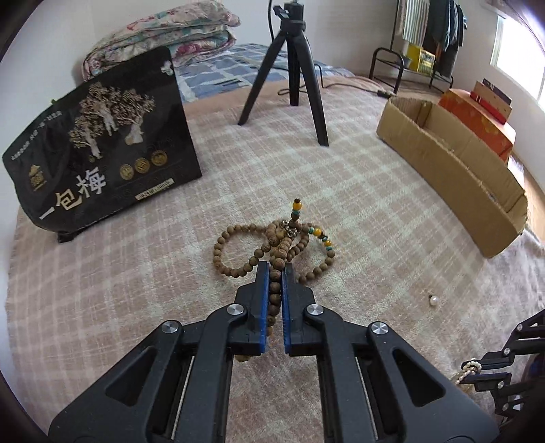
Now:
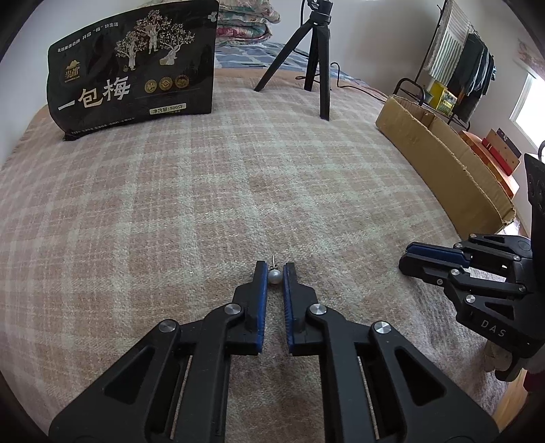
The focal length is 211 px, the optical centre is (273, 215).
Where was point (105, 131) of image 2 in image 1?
[98, 226]
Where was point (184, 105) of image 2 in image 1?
[171, 180]
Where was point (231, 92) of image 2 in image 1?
[216, 138]
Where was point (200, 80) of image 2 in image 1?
[179, 151]
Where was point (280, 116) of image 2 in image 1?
[279, 161]
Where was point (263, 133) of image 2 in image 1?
[268, 199]
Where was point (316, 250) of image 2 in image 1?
hidden
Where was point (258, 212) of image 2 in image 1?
hidden
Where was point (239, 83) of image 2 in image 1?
[221, 120]
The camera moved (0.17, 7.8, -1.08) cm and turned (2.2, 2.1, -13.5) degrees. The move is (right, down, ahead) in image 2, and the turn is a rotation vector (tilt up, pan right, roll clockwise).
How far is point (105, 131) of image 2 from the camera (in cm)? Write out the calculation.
Same point in image 1: (98, 226)
Lens distortion: too large to triangulate
Depth by eye ~ 18.4 cm
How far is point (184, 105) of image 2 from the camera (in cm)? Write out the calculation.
Same point in image 1: (171, 180)
Lens distortion: too large to triangulate
Depth by eye ~ 21.2 cm
